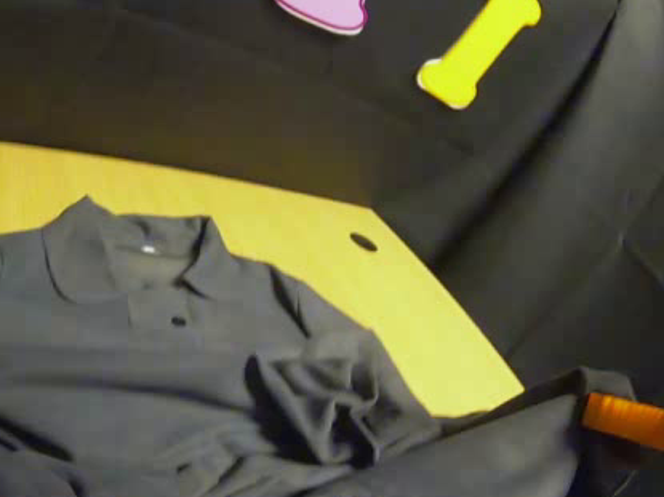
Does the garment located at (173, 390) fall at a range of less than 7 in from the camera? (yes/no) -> no
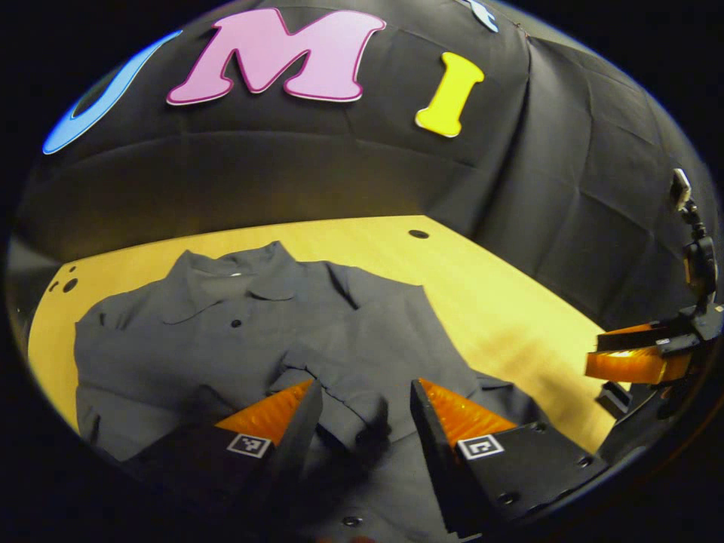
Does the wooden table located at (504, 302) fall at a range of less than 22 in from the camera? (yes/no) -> yes
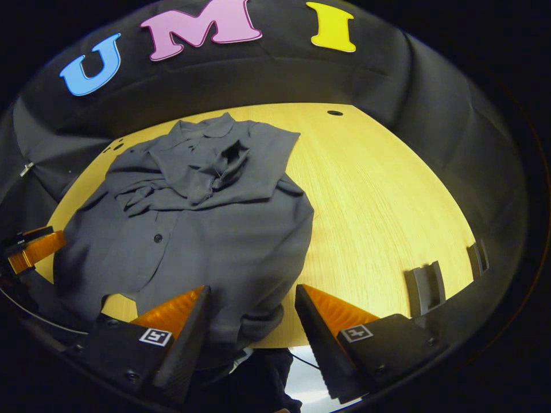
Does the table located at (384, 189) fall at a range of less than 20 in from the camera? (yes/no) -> yes
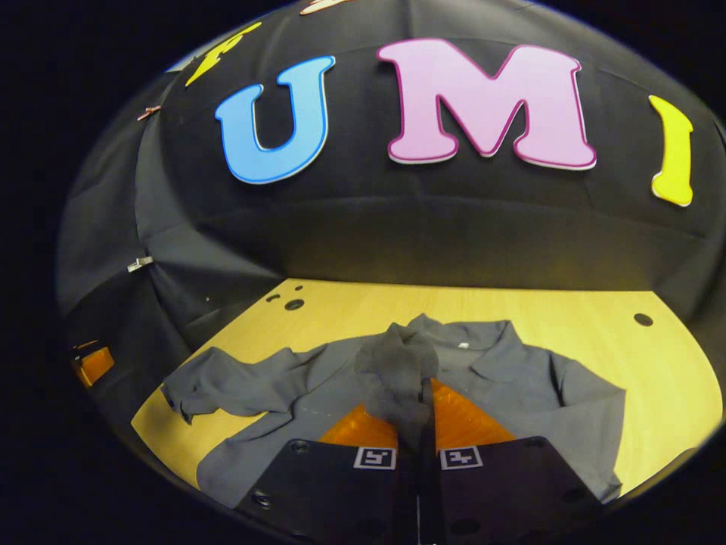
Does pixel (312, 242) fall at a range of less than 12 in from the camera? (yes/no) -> no
